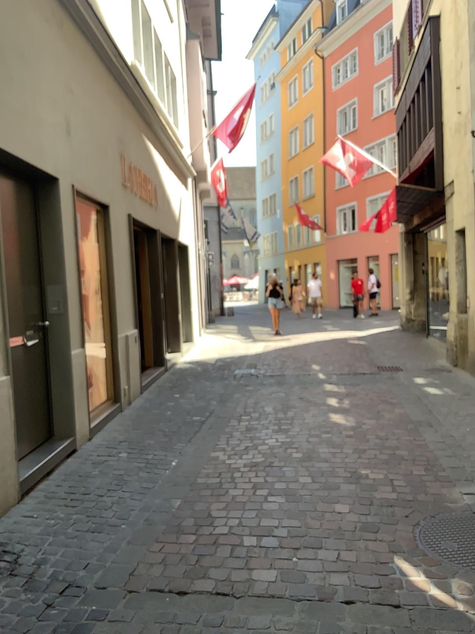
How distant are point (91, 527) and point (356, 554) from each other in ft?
5.00

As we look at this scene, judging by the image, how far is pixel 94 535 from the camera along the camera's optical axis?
3.06 m

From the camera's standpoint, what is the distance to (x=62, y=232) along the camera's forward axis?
4457mm

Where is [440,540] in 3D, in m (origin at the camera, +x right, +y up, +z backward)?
(1.08, -1.20, -2.87)

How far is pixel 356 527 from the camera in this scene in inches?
118

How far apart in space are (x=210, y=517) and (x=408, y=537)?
3.70 ft

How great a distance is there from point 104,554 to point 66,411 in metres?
1.97

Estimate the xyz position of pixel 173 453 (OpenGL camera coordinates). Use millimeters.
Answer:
(-547, -1156, -4488)

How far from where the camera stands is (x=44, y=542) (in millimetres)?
2973

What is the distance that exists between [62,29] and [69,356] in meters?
2.88

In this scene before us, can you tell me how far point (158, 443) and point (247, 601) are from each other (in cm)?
255

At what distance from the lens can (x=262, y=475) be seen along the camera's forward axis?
386 centimetres

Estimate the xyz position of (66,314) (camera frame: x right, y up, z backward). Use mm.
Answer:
(-1460, 5, -4555)

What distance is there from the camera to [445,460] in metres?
4.09

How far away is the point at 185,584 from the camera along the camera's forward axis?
8.22 feet

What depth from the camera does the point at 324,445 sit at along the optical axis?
4.50 m

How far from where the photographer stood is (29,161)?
387cm
